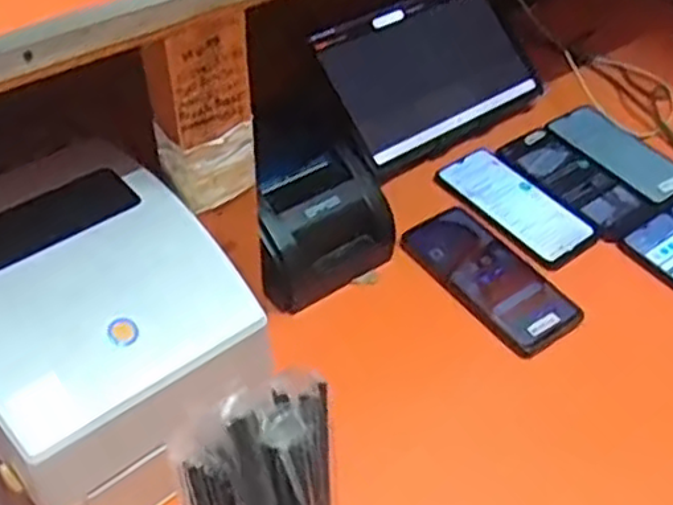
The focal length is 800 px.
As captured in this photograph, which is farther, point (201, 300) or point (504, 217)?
point (504, 217)

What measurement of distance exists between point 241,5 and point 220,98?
6.2 cm

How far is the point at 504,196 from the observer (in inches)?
32.28

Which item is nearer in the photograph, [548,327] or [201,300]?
[201,300]

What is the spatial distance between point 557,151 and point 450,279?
0.757 feet

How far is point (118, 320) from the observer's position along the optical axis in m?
0.50

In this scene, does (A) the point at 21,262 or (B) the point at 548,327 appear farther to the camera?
(B) the point at 548,327

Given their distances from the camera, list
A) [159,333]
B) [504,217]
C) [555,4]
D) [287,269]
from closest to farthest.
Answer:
[159,333] < [287,269] < [504,217] < [555,4]

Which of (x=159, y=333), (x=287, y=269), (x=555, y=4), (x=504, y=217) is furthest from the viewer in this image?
(x=555, y=4)

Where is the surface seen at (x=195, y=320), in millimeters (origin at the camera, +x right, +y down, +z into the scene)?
(-89, 43, 506)

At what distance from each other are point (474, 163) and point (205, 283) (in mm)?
407

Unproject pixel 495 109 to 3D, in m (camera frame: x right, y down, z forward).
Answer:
(0.178, -0.161, 0.899)

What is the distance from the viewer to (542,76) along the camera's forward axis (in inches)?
36.75

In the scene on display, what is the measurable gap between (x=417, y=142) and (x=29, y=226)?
0.44 m

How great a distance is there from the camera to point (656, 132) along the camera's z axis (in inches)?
34.97

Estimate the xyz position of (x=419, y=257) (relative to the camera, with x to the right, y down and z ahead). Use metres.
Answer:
(0.078, 0.004, 0.749)

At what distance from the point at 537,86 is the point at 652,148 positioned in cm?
14.3

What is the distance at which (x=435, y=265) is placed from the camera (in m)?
0.74

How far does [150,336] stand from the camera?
0.50 meters

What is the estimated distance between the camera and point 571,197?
0.81 m

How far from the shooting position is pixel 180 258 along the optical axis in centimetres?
52.5

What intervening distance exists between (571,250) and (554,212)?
0.05m

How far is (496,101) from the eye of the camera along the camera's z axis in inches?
35.57
